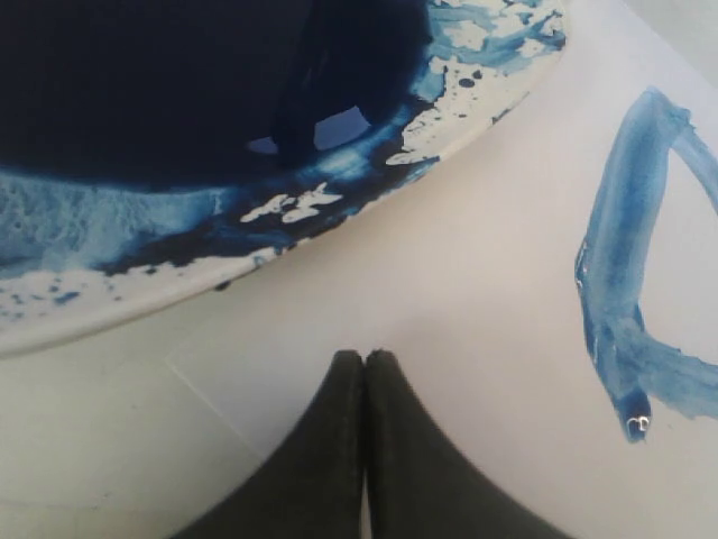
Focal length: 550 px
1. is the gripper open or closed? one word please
closed
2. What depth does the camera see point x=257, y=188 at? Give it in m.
0.130m
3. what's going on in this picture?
a dark gripper points toward a white surface with blue painted strokes, next to a white-rimmed dish of dark blue liquid that looks like paint.
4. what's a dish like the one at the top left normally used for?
holding or serving food
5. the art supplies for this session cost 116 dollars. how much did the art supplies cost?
they cost 116 dollars.
